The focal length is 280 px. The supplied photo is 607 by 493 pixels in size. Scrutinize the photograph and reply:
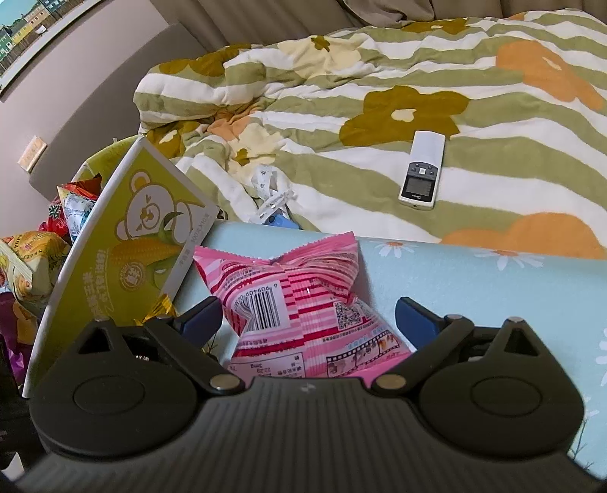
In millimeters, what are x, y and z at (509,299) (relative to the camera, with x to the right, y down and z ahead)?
(126, 40, 139)

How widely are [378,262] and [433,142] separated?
347 mm

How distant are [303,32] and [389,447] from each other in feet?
4.809

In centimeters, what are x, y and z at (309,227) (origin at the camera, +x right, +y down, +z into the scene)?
(0.4, -1.3, 45.9)

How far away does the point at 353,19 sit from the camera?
0.940m

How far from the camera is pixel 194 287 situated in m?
0.263

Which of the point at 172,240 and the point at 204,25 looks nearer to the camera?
the point at 172,240

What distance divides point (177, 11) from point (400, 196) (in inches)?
59.72

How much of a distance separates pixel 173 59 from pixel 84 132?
22.95 inches

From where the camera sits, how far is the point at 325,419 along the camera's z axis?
0.046 meters

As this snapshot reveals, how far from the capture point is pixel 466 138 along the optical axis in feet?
1.341

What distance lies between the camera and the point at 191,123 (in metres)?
0.842

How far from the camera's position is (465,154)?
39.6cm

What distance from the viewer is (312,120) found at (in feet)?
2.128

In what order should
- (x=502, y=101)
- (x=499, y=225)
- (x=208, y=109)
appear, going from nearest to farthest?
(x=499, y=225), (x=502, y=101), (x=208, y=109)

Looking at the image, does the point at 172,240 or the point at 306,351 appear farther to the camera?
the point at 172,240

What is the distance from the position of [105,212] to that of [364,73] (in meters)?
0.714

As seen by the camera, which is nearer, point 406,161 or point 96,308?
point 96,308

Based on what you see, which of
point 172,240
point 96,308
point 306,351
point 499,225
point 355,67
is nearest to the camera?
point 306,351

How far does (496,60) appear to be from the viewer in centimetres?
43.9

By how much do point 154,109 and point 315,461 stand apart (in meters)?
1.004

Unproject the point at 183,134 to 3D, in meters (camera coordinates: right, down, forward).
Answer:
(-0.412, -0.339, 0.839)

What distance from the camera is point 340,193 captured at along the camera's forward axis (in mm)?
459
